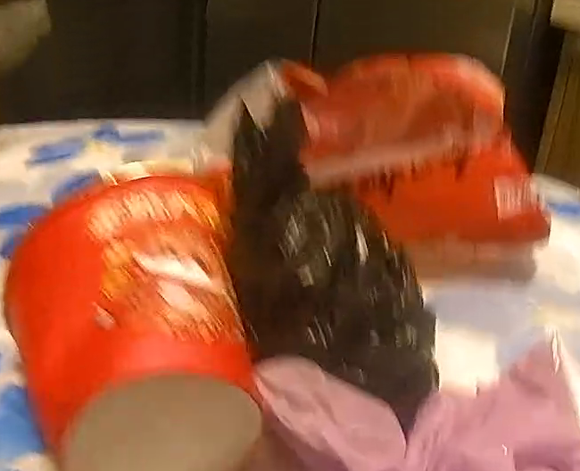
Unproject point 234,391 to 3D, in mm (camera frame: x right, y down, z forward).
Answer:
(-13, 34, 118)

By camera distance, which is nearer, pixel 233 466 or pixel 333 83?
pixel 233 466

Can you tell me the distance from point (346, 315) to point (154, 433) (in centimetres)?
5.8

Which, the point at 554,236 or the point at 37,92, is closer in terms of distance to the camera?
the point at 554,236

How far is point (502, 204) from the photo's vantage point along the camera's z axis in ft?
0.69

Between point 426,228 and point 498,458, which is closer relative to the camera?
point 498,458

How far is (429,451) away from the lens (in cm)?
11.9

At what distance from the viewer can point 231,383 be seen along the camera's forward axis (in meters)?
0.12

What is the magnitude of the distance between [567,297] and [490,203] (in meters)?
0.06

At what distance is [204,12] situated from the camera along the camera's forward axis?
1154mm

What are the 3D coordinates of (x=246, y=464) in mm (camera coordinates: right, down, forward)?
(-14, 62, 144)

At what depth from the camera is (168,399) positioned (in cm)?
11.3

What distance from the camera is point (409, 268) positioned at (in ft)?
0.55

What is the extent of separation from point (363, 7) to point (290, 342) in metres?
0.82

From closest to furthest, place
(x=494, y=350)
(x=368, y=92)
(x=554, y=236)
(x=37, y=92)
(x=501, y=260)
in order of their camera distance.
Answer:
(x=494, y=350) → (x=368, y=92) → (x=501, y=260) → (x=554, y=236) → (x=37, y=92)

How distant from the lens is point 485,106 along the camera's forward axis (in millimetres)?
219

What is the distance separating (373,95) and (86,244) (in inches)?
5.19

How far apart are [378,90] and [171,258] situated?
0.411ft

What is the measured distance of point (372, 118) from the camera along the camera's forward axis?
22.4cm

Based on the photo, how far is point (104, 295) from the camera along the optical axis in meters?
0.13

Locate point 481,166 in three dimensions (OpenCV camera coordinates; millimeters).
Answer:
(74, -29, 209)

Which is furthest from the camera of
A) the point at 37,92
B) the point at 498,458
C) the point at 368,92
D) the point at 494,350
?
the point at 37,92

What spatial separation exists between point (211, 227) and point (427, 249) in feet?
0.32
